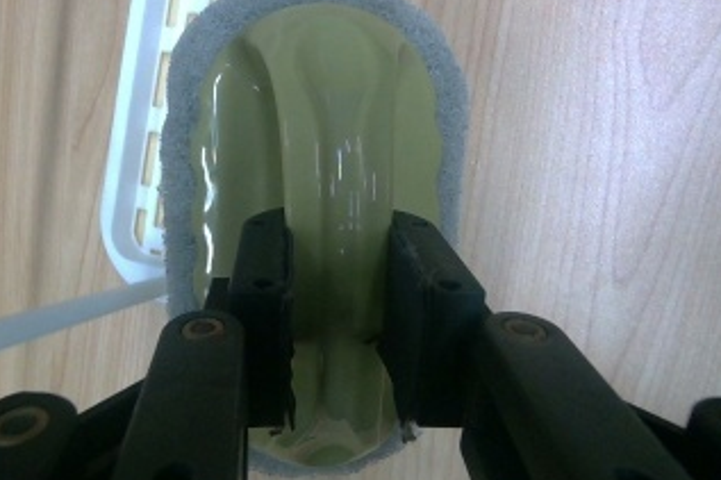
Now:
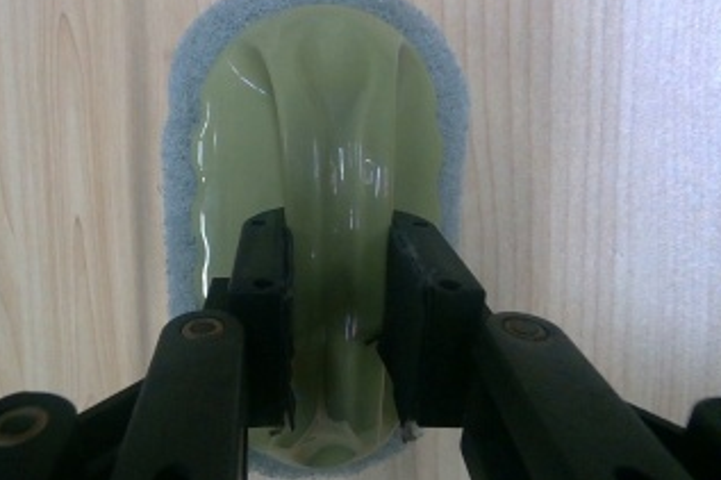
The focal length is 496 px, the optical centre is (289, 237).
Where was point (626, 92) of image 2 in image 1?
[506, 21]
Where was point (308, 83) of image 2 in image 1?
moved
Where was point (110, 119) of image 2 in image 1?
out of view
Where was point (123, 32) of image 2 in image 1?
out of view
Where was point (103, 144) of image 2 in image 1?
[19, 11]
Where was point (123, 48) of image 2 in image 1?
out of view
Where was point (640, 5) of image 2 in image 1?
out of view
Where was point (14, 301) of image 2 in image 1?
out of view
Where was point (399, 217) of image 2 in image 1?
on the gripper
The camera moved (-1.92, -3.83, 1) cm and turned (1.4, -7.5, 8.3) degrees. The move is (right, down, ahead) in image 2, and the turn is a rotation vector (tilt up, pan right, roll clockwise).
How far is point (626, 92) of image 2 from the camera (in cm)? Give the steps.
In image 1: (506, 21)
Lens distortion: small
Without the rotation = (506, 21) rotated by (-1.4, 7.5, -8.3) degrees = (550, -13)
Shift in y = -13 - 92 = -105 px
Pixels from centre = -13 - 237 = -250 px
Depth = (focal length × move down - pixels from centre × move ahead) / shift = (496 × (-3.83) - (-250) × 1) / (-105) = (-1899.68 - (-250)) / (-105) = -1649.68 / (-105) = 15.7 cm
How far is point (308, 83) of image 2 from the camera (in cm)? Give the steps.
In image 1: it moved, so can't triangulate
Depth ≈ 9.0 cm
